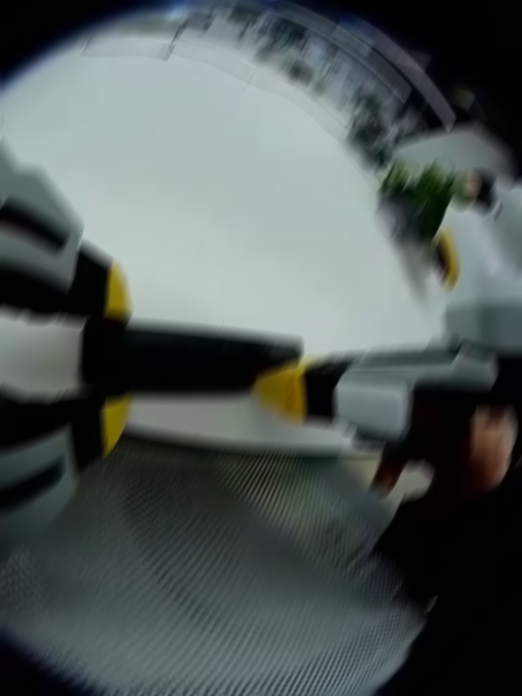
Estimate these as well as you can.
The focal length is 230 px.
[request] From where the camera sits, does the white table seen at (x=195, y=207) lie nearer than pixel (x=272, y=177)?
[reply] Yes
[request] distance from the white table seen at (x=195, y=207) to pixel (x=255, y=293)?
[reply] 8.5 cm
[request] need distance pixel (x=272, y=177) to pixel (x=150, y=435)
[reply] 27.0 cm
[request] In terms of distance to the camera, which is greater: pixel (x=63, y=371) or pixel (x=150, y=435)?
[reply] Pixel (x=150, y=435)
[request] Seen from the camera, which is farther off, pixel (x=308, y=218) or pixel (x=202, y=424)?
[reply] Pixel (x=308, y=218)
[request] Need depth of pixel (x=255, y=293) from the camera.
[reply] 17.4 cm
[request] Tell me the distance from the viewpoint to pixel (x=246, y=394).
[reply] 16.8 cm
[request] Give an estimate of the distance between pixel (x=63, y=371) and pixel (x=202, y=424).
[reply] 9.7 cm
